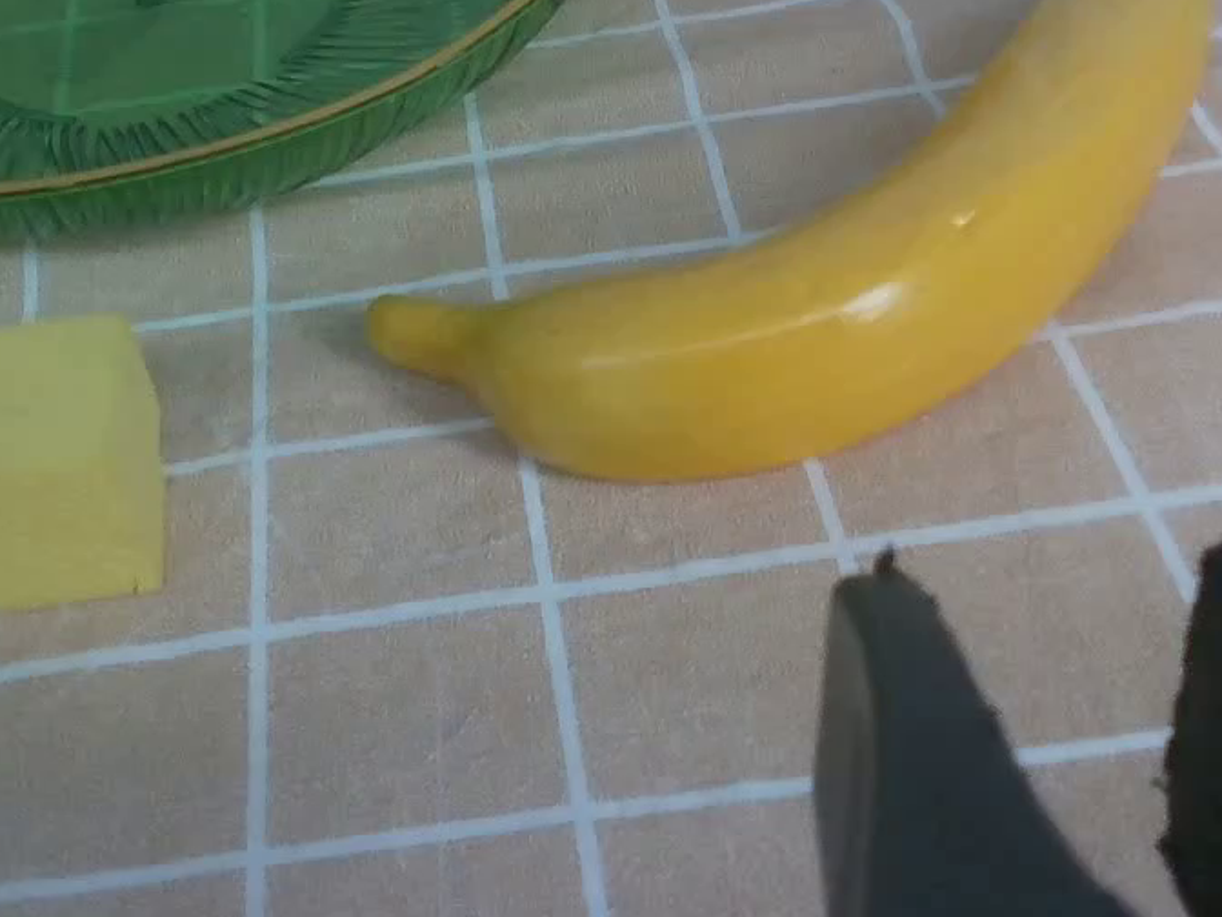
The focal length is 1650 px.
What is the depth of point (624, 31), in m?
0.382
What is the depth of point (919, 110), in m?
0.344
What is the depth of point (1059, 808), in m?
0.231
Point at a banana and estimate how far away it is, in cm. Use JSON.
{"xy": [851, 304], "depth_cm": 26.3}
